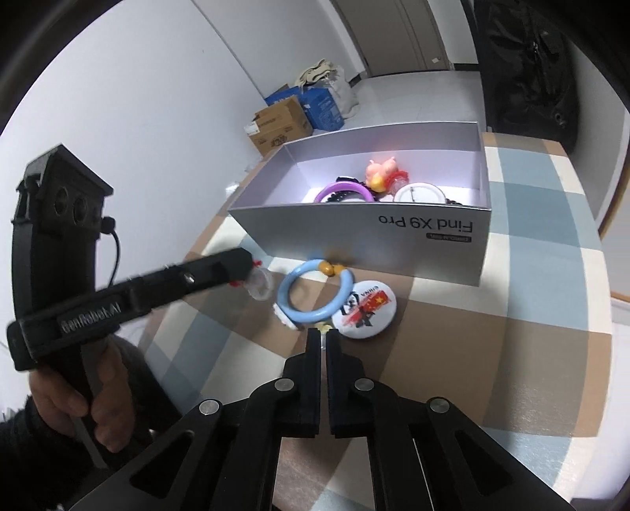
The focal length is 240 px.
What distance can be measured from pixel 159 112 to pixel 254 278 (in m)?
1.091

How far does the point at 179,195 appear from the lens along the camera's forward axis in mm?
887

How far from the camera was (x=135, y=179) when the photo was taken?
0.706 metres

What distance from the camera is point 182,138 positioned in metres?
0.814

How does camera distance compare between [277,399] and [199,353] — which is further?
[199,353]

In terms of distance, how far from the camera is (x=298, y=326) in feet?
0.541

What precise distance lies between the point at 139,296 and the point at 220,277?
0.050 meters

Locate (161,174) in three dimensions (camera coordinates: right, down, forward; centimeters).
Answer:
(-67.3, -41.4, 79.5)

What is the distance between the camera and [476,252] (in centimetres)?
10.4

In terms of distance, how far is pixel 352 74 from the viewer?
5.710 feet

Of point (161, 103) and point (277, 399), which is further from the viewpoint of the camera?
point (161, 103)

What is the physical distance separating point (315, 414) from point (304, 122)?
1.235 m

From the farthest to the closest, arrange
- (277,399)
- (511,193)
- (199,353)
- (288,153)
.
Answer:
(288,153)
(199,353)
(511,193)
(277,399)

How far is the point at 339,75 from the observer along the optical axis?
113.5 centimetres

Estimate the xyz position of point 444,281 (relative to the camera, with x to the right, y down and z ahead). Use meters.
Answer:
(0.077, 0.005, 0.138)

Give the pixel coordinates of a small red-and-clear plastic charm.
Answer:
(260, 283)

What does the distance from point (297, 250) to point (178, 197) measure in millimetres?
977

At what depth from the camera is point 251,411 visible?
0.205 feet
